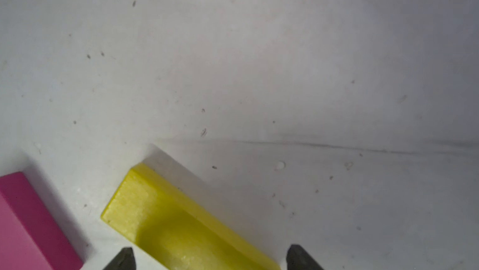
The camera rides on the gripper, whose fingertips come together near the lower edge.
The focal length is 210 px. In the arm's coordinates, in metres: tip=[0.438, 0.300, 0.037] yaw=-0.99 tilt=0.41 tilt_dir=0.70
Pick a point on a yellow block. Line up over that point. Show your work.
Yellow block: at (191, 241)
Spot straight below the gripper: (210, 254)
Offset right in the image ≈ -0.008 m
Offset up in the image ≈ 0.005 m
Image right, in the arm's axes = (cos(yaw), sin(yaw)) = (cos(-0.99), sin(-0.99)) = (0.549, -0.836)
Image up, in the arm's axes = (-sin(yaw), cos(yaw)) = (0.836, 0.549)
Move = offset right × image right + offset up × image up = -0.008 × (0.549, -0.836) + 0.005 × (0.836, 0.549) = (0.000, 0.009) m
New position = tip + move = (0.438, 0.300) + (0.000, 0.009) = (0.438, 0.309) m
Distance to move = √(0.000² + 0.009²) = 0.009 m
Lined up before the move (within 0.02 m)? 0.009 < 0.02, so yes
